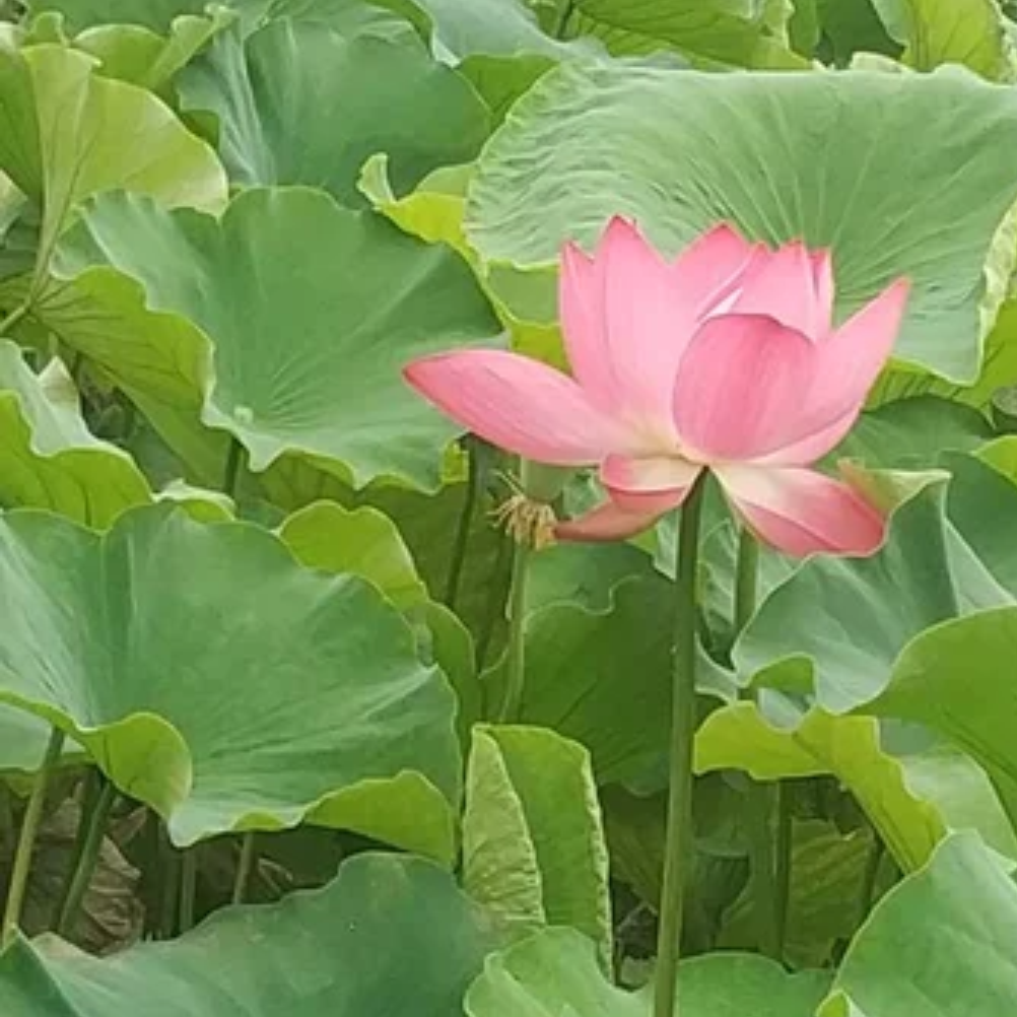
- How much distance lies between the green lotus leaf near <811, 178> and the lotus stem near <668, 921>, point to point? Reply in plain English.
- Looks like 0.48 metres.
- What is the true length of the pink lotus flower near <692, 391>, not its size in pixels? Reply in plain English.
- About 0.23 metres, I think.
